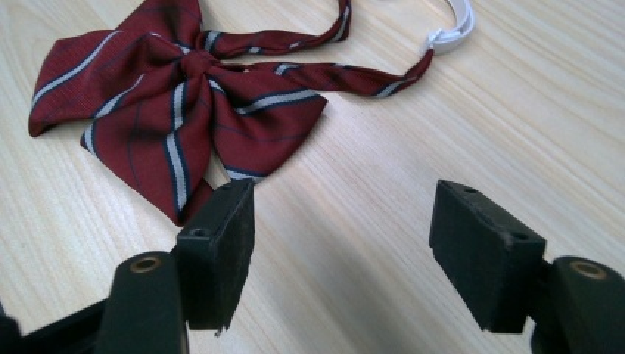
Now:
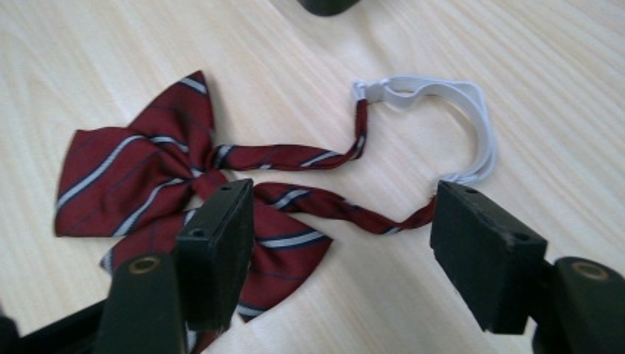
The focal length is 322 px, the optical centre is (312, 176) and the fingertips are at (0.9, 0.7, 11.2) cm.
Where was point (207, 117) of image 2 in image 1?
[195, 10]
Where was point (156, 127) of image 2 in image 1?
[143, 26]
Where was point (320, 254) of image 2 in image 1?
[316, 114]
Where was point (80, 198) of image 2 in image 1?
[60, 89]
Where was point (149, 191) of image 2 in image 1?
[135, 76]
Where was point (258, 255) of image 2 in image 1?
[249, 125]
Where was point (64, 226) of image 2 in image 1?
[41, 117]
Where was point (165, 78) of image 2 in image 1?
out of view
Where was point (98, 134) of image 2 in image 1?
[81, 39]
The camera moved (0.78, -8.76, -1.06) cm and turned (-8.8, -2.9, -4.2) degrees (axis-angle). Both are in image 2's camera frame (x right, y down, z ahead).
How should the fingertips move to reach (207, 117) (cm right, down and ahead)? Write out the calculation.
In image 1: (195, 10)
Lens distortion: small
Corrected for the turn = (195, 10) rotated by (8.8, 2.9, 4.2) degrees = (218, -64)
Parallax in y = -64 - 117 = -181 px
Pixels from centre = -64 - 176 = -240 px
Depth = (focal length · move down - pixels from centre · move ahead) / parallax = (322 · (-8.76) - (-240) · (-1.06)) / (-181) = (-2820.72 - 254.4) / (-181) = -3075.12 / (-181) = 17.0 cm
Right of the camera = (x - centre x) · depth / focal length = (207 - 312) · 17.0 / 322 = -5.5 cm
Down from the camera = (y - centre y) · depth / focal length = (117 - 176) · 17.0 / 322 = -3.1 cm
Offset = (right, down, depth) - fingertips = (-5.5, -3.1, 17.0) - (0.9, 0.7, 11.2) = (-6.4, -3.8, 5.8) cm
Between the fingers? no
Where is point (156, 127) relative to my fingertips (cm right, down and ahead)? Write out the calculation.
In image 1: (143, 26)
Lens distortion: small
Corrected for the turn = (143, 26) rotated by (8.8, 2.9, 4.2) degrees = (163, -47)
Parallax in y = -47 - 127 = -174 px
Pixels from centre = -47 - 176 = -223 px
Depth = (focal length · move down - pixels from centre · move ahead) / parallax = (322 · (-8.76) - (-223) · (-1.06)) / (-174) = (-2820.72 - 236.38) / (-174) = -3057.1 / (-174) = 17.6 cm
Right of the camera = (x - centre x) · depth / focal length = (156 - 312) · 17.6 / 322 = -8.5 cm
Down from the camera = (y - centre y) · depth / focal length = (127 - 176) · 17.6 / 322 = -2.7 cm
Offset = (right, down, depth) - fingertips = (-8.5, -2.7, 17.6) - (0.9, 0.7, 11.2) = (-9.4, -3.4, 6.4) cm
Between the fingers? no
